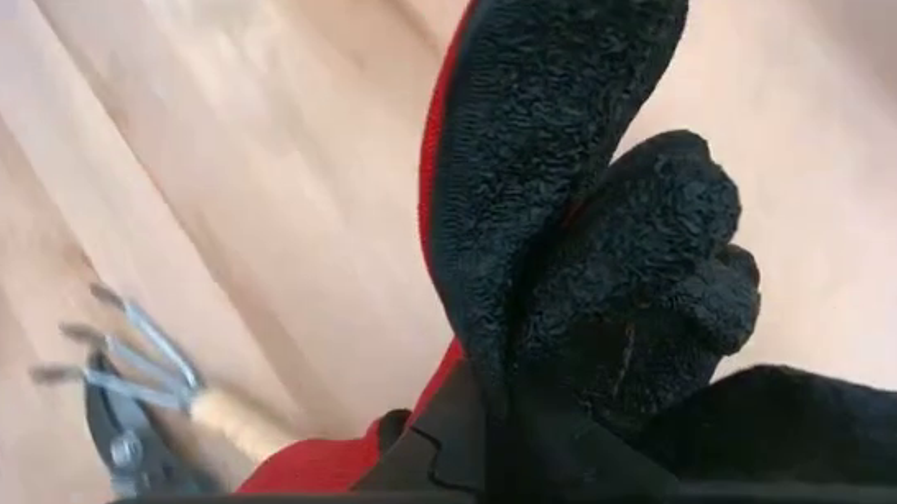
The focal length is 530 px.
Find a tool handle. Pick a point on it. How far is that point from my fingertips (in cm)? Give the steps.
Where the fingertips would meet: pixel (487, 382), depth ≈ 10.9 cm
Tool handle: pixel (220, 411), depth ≈ 21.3 cm
Ahead = object depth - fingertip depth = 21.3 - 10.9 = 10.4 cm
Right of the fingertips ≈ -9.6 cm
Down from the fingertips ≈ 3.0 cm
Distance = sqrt(ahead^2 + right^2 + down^2) = sqrt(10.4^2 + (-9.6)^2 + 3.0^2) = 14.5 cm
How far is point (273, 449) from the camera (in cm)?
20.7
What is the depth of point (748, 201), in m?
0.200
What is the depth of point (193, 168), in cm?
24.1
